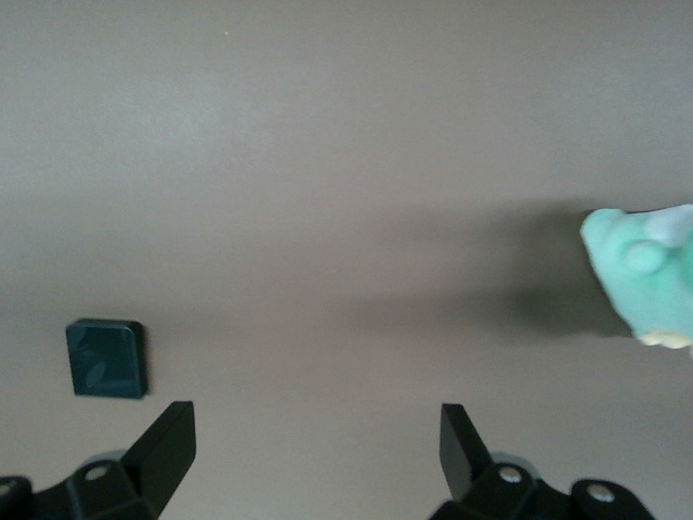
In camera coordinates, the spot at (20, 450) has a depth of forty-eight centimetres.
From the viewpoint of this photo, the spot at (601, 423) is forty-three centimetres away.
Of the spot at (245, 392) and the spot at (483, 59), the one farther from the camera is the spot at (245, 392).
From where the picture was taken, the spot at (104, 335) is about forty-two centimetres away.
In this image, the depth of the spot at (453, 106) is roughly thirty-seven centimetres.
